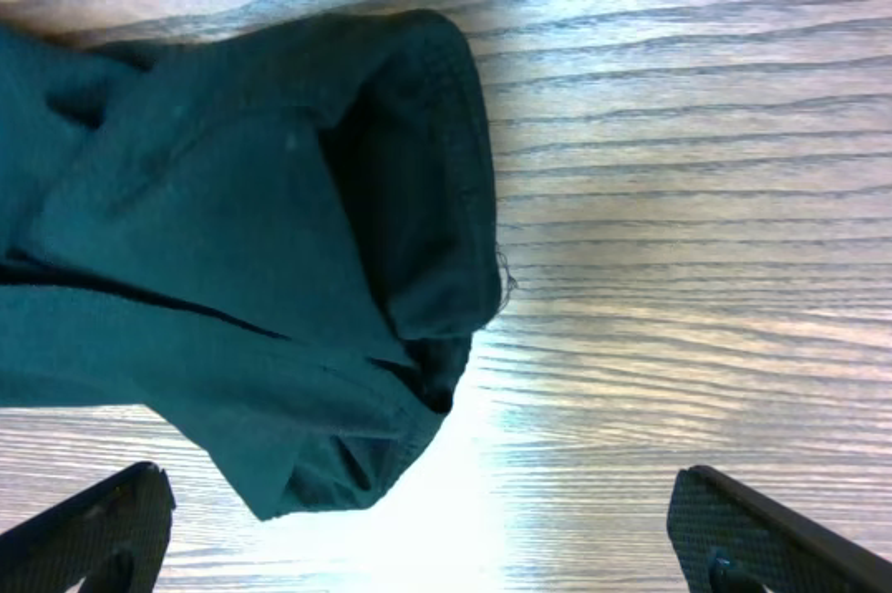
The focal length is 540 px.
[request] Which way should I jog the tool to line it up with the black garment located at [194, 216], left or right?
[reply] left
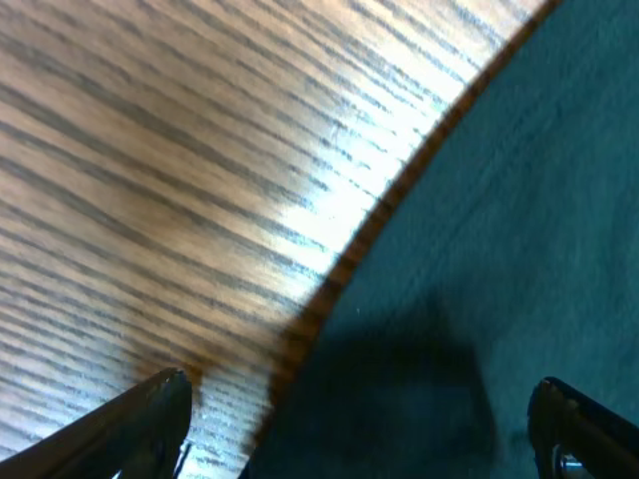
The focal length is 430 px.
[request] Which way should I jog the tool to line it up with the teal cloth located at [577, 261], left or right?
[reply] right
